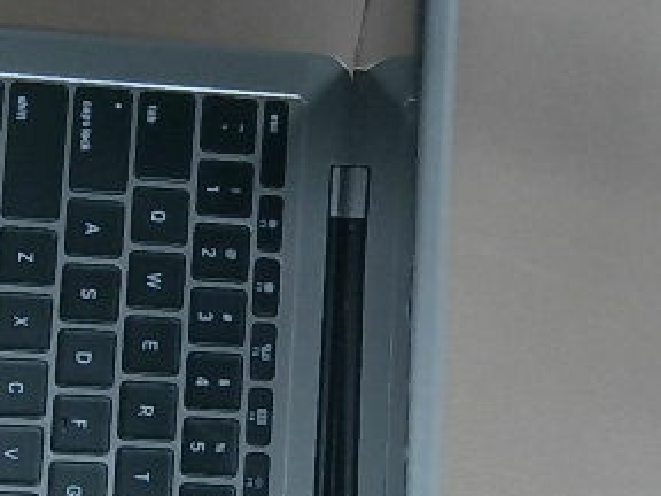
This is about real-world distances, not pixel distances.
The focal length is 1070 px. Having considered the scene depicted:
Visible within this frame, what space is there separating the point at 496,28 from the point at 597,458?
144 millimetres

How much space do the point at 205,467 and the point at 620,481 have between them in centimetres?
13.6

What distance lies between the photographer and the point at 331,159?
0.336 meters

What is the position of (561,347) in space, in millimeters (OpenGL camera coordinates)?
(75, -33, -348)

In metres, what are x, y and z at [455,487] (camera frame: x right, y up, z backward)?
(0.040, -0.076, -0.335)

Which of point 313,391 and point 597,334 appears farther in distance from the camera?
point 597,334

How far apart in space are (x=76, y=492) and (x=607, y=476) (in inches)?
6.65

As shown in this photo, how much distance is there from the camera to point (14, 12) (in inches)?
12.86

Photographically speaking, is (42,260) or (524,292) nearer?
(42,260)

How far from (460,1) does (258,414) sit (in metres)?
0.149

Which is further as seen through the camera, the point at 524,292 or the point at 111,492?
the point at 524,292

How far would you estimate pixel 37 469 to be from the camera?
0.306m

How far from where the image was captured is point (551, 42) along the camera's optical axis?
360mm

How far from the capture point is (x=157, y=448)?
31.4 cm

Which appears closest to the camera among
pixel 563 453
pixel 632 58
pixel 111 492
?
pixel 111 492

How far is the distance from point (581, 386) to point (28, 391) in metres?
0.175

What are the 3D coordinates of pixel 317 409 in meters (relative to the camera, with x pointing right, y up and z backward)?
(-0.004, -0.050, -0.325)

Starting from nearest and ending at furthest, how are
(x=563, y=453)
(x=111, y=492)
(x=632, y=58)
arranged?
(x=111, y=492) < (x=563, y=453) < (x=632, y=58)

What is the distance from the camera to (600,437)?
1.136ft

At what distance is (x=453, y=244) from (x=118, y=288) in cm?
10.7

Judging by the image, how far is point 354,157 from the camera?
33.7cm

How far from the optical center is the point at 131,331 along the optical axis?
1.038 ft

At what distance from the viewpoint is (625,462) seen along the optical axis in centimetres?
34.7
